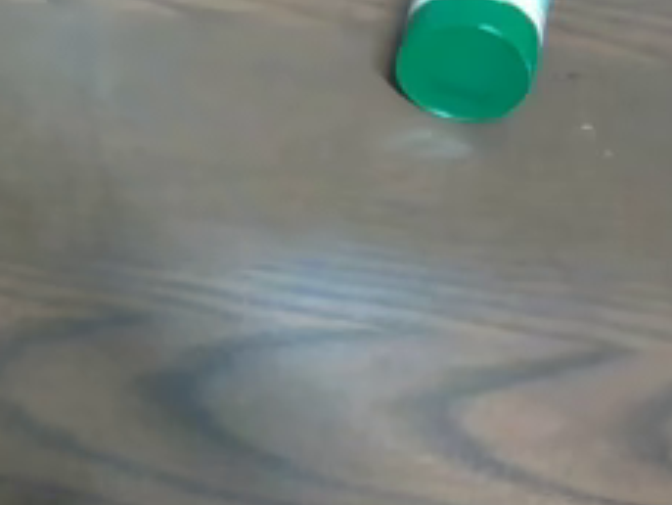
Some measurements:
### Hey, which is nearer the camera, the bottle at column 479, row 1 or the tabletop at column 239, row 433?
the tabletop

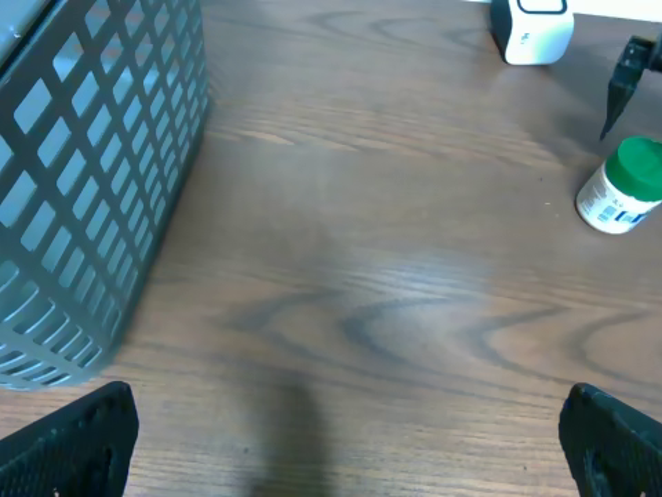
### Hey, which is nearer the camera, the jar at column 629, row 185 or the scanner at column 531, row 28?
the jar

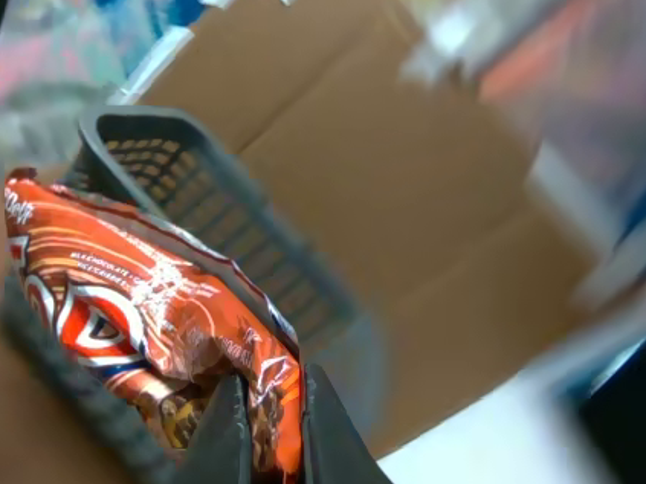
### Hey, which is nearer the camera, the spot at pixel column 257, row 168 or the orange packet at column 153, row 342?
the orange packet at column 153, row 342

